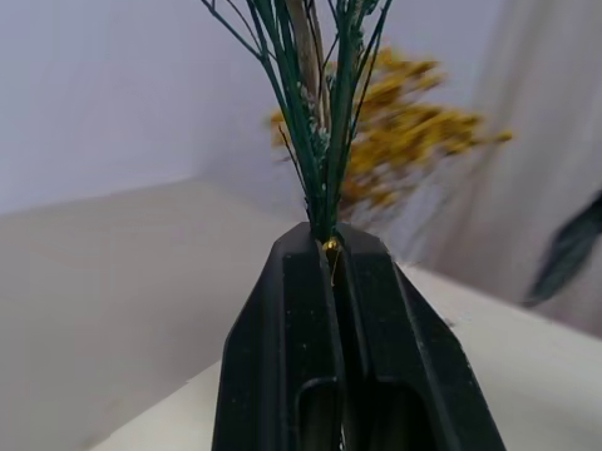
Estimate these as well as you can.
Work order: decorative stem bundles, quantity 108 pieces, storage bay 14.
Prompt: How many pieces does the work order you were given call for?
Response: The work order calls for 108 pieces.

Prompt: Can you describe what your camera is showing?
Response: My dark gripper is holding a bunch of thin green stems upright, with blurry yellow flowers and pale surfaces in the background.

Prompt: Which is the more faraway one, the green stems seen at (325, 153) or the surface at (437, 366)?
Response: The green stems seen at (325, 153).

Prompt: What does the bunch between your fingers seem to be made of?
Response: Plant stems, real or artificial

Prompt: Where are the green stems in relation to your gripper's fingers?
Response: Between the fingertips, sticking up

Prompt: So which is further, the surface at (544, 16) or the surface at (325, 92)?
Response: The surface at (544, 16).

